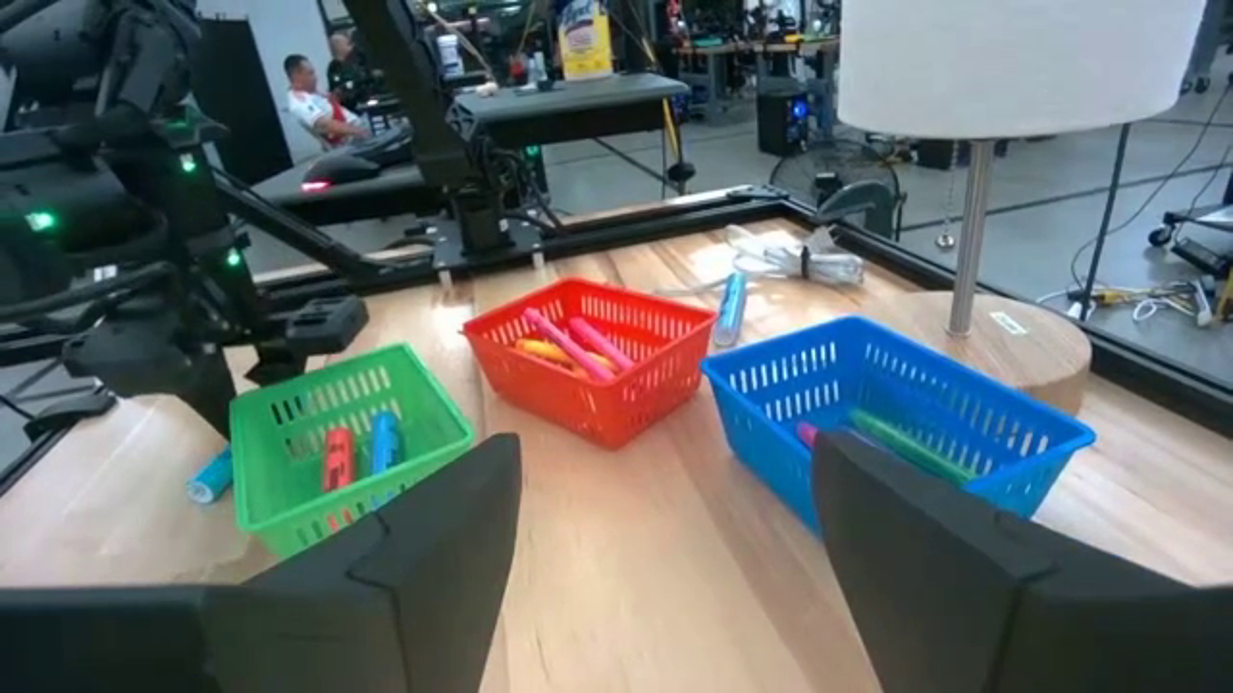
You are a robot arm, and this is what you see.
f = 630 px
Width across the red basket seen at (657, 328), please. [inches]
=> 6.7 inches
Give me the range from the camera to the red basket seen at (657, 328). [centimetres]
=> 45.2 centimetres
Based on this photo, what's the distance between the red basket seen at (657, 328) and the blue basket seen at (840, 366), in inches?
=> 5.1 inches
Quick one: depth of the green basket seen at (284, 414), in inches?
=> 15.9 inches
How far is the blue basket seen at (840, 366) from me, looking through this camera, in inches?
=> 15.2 inches
